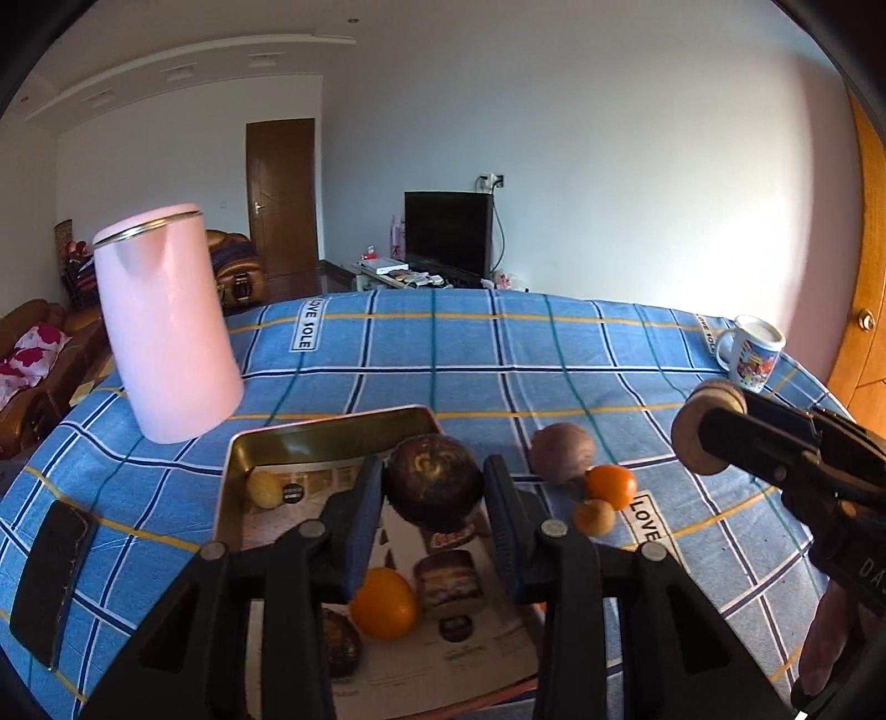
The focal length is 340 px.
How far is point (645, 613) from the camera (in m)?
0.05
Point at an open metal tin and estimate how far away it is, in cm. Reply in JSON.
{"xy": [327, 438], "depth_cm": 24.1}
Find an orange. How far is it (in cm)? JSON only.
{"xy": [384, 604], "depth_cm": 13.4}
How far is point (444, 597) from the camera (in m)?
0.14
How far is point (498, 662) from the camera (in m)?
0.13
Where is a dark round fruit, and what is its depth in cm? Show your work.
Location: (433, 481)
Edge pixels: (389, 456), (476, 506)
Apparent size = sqrt((476 - 389)^2 + (506 - 456)^2) = 100 px
Real size ≈ 3.6 cm
Depth = focal length * real size / apparent size = 340 * 3.6 / 100 = 12.2 cm
